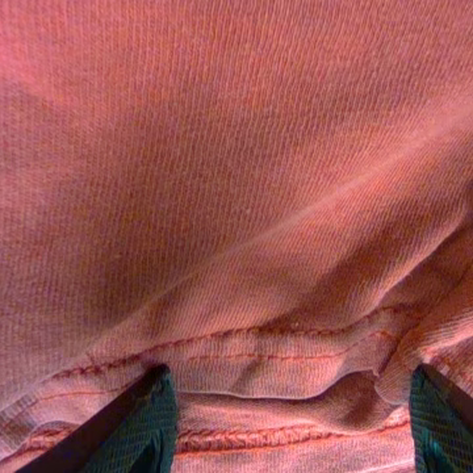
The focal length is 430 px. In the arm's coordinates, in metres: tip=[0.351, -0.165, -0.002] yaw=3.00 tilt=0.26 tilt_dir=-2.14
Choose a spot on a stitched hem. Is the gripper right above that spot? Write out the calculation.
Stitched hem: pixel (268, 381)
Spot straight below the gripper: (292, 388)
Gap right in the image ≈ -0.005 m
Gap up in the image ≈ 0.002 m
Image right, in the arm's axes = (cos(yaw), sin(yaw)) = (cos(3.00), sin(3.00)) = (-0.990, 0.141)
Image up, in the arm's axes = (-sin(yaw), cos(yaw)) = (-0.141, -0.990)
Move = gap right × image right + gap up × image up = -0.005 × (-0.990, 0.141) + 0.002 × (-0.141, -0.990) = (0.005, -0.003) m
Target = tip + move = (0.351, -0.165) + (0.005, -0.003) = (0.356, -0.168) m
Length of the move = √(0.005² + (-0.003)²) = 0.006 m
Lined up (within 0.02 m)? 0.006 < 0.02, so yes
